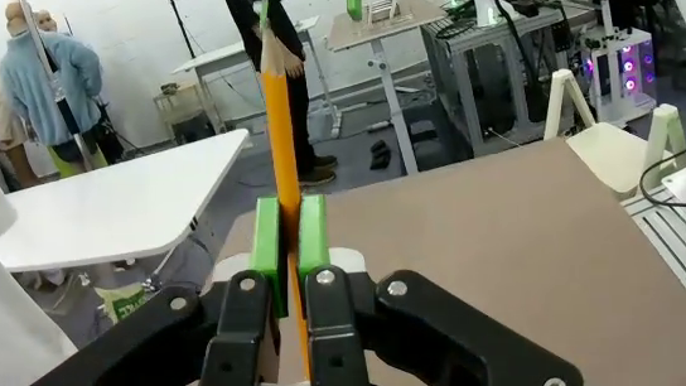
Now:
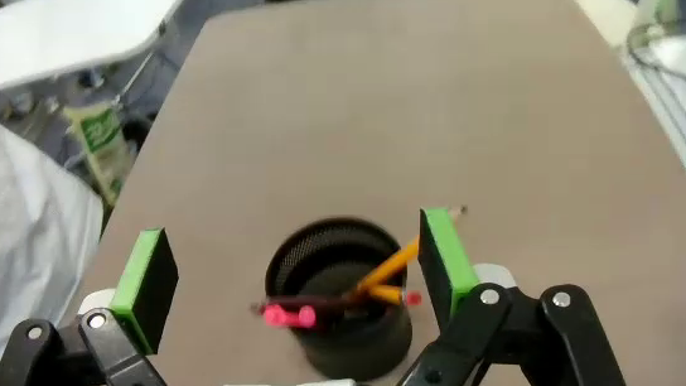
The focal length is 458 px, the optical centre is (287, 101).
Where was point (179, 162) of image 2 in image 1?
hidden
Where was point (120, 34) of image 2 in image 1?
[155, 228]
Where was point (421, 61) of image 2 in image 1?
[442, 248]
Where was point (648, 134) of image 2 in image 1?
[659, 279]
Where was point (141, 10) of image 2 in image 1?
[174, 204]
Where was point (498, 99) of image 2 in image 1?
[515, 276]
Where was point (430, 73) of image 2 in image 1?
[451, 260]
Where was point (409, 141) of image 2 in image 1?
hidden
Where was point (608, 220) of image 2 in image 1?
[622, 369]
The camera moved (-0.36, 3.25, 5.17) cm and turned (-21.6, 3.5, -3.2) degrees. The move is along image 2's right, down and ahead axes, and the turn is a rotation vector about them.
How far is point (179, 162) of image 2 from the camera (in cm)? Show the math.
Same point in image 1: hidden, so can't triangulate
Depth by eye ≈ 51.6 cm
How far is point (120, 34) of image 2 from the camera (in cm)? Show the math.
Same point in image 1: (155, 228)
Lens distortion: too large to triangulate
Depth by eye ≈ 86.7 cm
